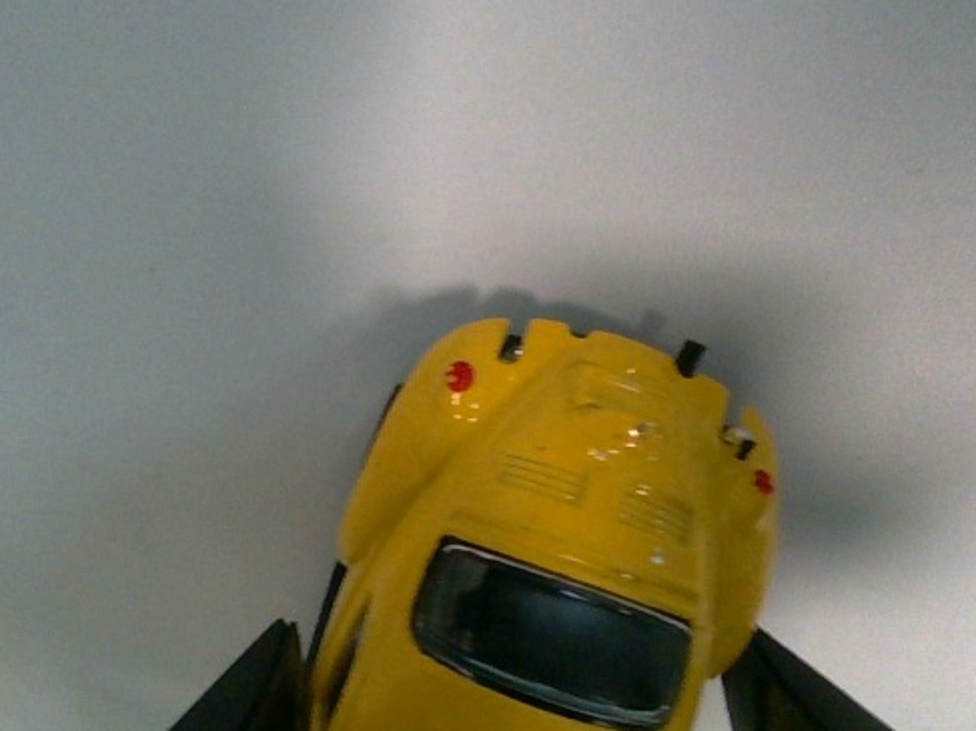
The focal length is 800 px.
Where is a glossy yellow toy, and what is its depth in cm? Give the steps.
Pixel: (558, 629)
Endpoints: (334, 602), (711, 675)
Apparent span = √((711 − 334)² + (675 − 602)²) = 384 px
Actual span ≈ 3.9 cm
Distance = focal length × actual span ÷ apparent span = 800 × 3.9 ÷ 384 = 8.1 cm
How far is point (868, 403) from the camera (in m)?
0.098
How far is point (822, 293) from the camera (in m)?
0.093
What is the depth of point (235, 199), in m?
0.095
